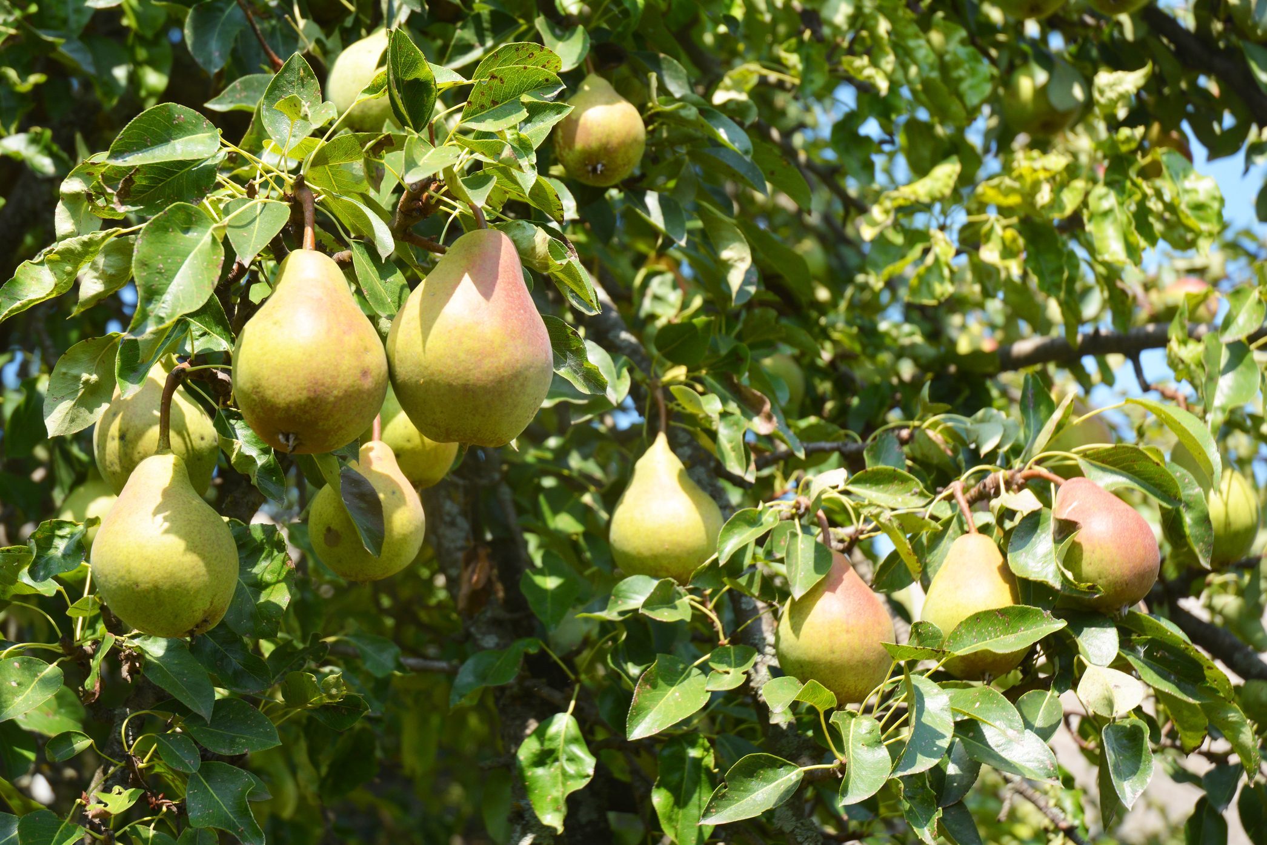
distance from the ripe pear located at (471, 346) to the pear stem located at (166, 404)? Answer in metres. Estimated: 0.174 m.
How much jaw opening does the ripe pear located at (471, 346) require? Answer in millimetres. 73 mm wide.
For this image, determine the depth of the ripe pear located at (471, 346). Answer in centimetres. Roughly 71.3 cm from the viewpoint.
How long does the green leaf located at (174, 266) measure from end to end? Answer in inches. 2.3 in, roughly.
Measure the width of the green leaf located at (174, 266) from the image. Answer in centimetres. Around 3.7 cm across.
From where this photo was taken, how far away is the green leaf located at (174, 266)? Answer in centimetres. Its depth is about 70.0 cm.
